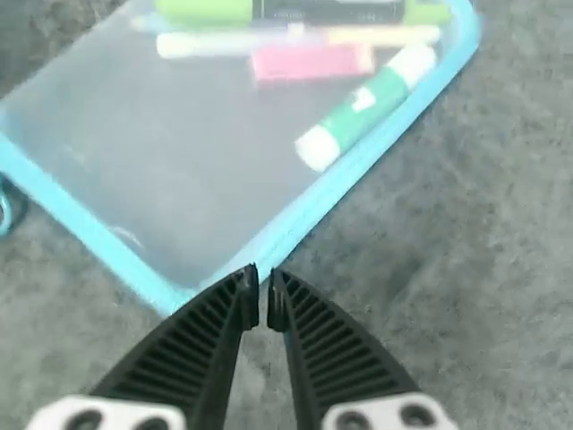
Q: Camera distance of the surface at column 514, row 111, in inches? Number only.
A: 8.9
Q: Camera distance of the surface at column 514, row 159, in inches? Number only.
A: 8.8
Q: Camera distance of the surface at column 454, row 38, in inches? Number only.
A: 8.8
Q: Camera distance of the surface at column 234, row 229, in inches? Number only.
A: 7.6
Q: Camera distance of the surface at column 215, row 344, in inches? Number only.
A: 3.8
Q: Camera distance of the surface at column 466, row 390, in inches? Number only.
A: 8.2
